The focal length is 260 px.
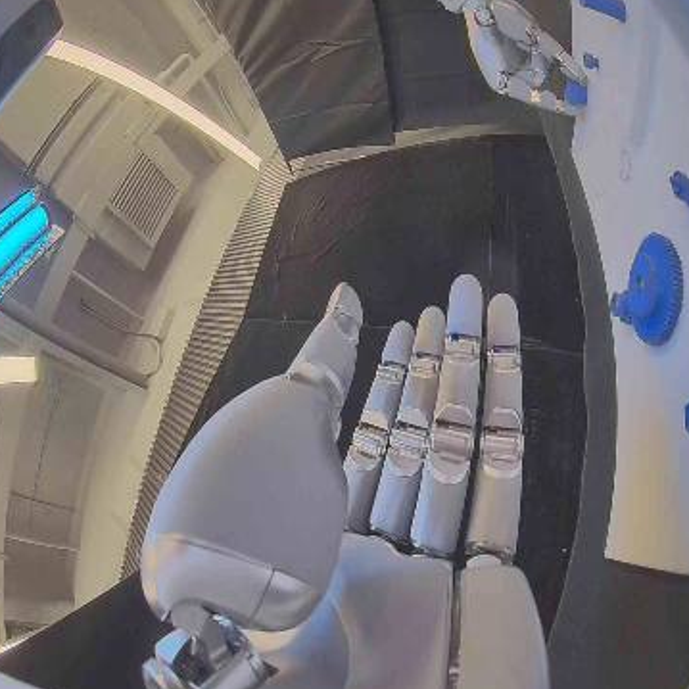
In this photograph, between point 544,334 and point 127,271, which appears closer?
point 544,334

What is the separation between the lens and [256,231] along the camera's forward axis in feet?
4.723

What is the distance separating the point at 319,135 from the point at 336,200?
0.344 meters

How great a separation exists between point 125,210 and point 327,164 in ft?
5.831

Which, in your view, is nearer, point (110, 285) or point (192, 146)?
point (110, 285)

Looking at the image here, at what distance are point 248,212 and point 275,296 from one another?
76.5 centimetres

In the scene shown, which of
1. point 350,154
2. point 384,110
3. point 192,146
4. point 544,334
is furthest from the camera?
point 192,146

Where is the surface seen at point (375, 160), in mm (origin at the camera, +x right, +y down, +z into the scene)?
(160, -718, 1162)

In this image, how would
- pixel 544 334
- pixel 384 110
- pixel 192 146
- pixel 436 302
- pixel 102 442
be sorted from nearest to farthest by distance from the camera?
pixel 544 334
pixel 436 302
pixel 384 110
pixel 102 442
pixel 192 146

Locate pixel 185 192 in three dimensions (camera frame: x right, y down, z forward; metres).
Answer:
(-1.539, -1.264, 2.142)

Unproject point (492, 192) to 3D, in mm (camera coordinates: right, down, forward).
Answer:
(536, -444, 814)

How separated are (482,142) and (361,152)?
59.0 centimetres

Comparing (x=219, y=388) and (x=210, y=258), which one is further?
(x=210, y=258)

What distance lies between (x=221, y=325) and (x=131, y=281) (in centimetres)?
142.0

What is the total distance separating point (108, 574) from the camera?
1.093m

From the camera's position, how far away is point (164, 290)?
72.35 inches

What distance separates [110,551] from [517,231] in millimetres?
2776

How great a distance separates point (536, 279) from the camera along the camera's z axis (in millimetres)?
657

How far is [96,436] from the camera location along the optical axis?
1.599 meters

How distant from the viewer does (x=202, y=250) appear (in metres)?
1.785

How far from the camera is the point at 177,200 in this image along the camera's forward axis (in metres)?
2.017

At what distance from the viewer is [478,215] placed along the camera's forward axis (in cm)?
80.9

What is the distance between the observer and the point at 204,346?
4.416ft
